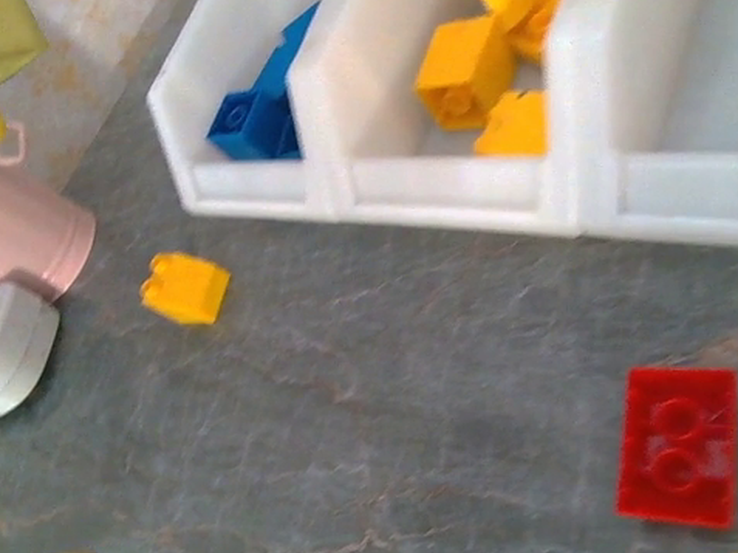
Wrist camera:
**Seen from the camera, does the yellow brick @ [469, 65] have to move closer or farther to get over to the red lego @ [678, 437]?**
closer

**I'm trying to figure out the layout here. Is the red lego @ [678, 437] on the left or the right of the yellow brick @ [469, 65] in the photo?**
right

**Compared with the yellow brick @ [469, 65], is the red lego @ [678, 437] down or up in the picture?**
down

